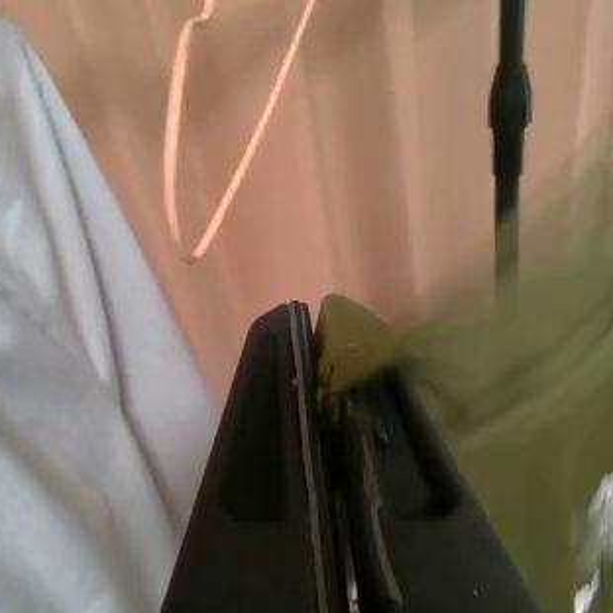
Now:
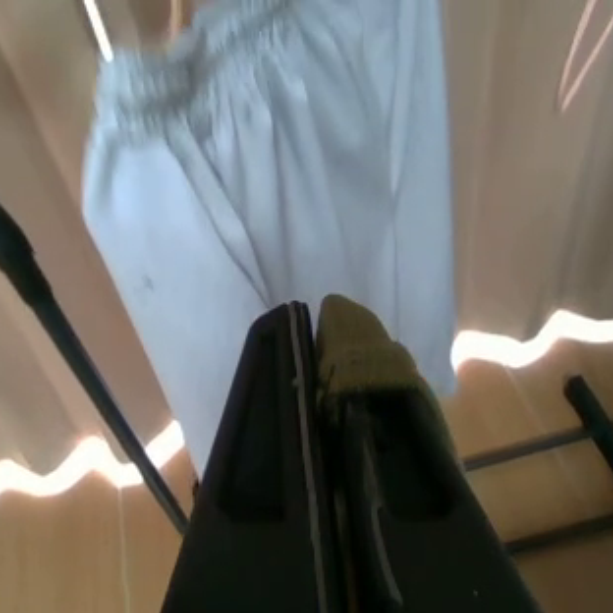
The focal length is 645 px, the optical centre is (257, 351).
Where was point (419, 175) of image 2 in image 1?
[135, 345]
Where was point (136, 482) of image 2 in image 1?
out of view
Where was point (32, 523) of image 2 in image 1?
out of view
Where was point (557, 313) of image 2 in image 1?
hidden
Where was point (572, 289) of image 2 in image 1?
hidden
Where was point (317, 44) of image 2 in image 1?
out of view
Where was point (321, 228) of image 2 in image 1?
out of view
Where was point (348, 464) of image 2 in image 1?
on the gripper
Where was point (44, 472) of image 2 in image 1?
out of view
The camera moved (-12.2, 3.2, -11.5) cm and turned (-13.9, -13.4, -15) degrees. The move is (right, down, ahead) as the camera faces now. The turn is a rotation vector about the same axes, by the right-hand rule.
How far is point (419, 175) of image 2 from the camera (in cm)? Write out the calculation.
Match in image 1: (135, 345)
Lens distortion: small
With the camera's turn undone = (135, 345) rotated by (13.9, 13.4, 15) degrees = (311, 175)
Shift in x = 311 − 419 = -108 px
Pixels from centre = 311 − 257 = 54 px
Depth = (focal length × move right − pixels from centre × move ahead) / shift = (645 × (-12.2) − 54 × (-11.5)) / (-108) = (-7869 − (-621)) / (-108) = -7248 / (-108) = 67.1 cm
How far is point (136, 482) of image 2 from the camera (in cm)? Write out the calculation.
Match in image 1: out of view, so can't triangulate
Estimated depth ≈ 130.6 cm
